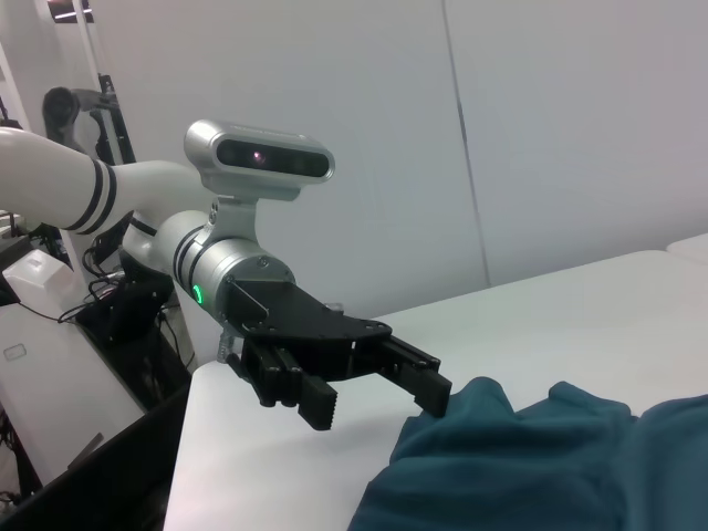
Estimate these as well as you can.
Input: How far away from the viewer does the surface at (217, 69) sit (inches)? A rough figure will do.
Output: Approx. 31 in.
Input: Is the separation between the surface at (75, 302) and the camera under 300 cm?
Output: Yes.
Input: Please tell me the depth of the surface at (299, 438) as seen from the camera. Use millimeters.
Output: Approx. 563 mm.
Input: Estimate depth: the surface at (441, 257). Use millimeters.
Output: Approx. 876 mm.
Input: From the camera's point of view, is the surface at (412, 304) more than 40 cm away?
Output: Yes.
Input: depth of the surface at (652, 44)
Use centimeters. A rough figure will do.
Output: Approx. 85 cm.
